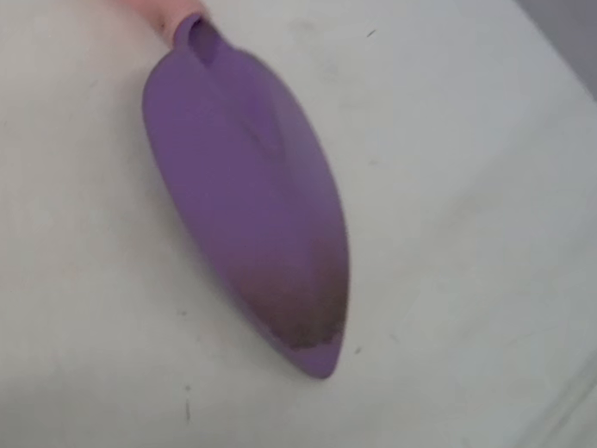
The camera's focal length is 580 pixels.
> Tell me the distance from the viewpoint to the purple trowel near x=247, y=182.
183 millimeters
> Give me the depth of point x=96, y=111.
205 millimeters
> Let me know the depth of point x=83, y=29.
225 millimeters
> Tell me the distance between the camera and point x=133, y=260.
179 millimeters
> Can you tell me which is farther away, point x=43, y=190 or point x=577, y=254?
Point x=577, y=254
> Identify the one closer to the camera: point x=544, y=151 or point x=275, y=242.
Point x=275, y=242
